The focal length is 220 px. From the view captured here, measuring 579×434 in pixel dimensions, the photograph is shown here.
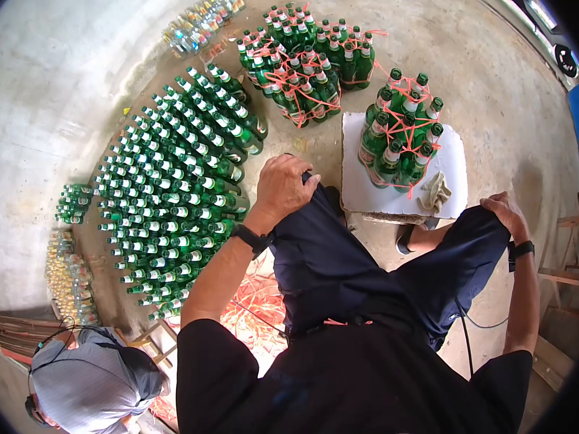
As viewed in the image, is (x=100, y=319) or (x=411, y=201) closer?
(x=411, y=201)

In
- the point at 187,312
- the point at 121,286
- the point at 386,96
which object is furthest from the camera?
the point at 121,286

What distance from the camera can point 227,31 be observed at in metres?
1.06

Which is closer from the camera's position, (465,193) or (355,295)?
(355,295)

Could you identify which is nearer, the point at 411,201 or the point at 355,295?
the point at 355,295

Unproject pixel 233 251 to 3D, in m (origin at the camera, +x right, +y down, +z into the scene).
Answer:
(-0.093, 0.058, 0.363)

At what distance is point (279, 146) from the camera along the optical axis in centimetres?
90.9

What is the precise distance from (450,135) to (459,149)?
0.06 meters

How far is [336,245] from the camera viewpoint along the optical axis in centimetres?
44.8

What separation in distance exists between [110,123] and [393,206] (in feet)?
5.65

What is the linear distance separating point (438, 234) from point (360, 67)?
69.2 centimetres

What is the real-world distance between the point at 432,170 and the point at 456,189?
0.11 m

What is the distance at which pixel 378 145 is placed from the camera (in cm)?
48.5

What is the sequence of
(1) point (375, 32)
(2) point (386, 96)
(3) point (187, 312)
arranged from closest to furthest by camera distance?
1. (3) point (187, 312)
2. (2) point (386, 96)
3. (1) point (375, 32)

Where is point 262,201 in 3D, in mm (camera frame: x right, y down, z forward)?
(-49, -28, 397)

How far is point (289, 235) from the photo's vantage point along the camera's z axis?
43.2 centimetres

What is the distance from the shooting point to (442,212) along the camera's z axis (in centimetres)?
58.1

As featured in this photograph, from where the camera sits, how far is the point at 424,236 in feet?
2.08

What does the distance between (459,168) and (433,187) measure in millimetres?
142

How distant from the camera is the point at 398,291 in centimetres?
41.0

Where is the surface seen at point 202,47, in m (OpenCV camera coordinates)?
(-0.543, -1.103, 1.044)

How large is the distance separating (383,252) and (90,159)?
189.7 centimetres

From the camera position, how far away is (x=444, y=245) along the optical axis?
0.43m
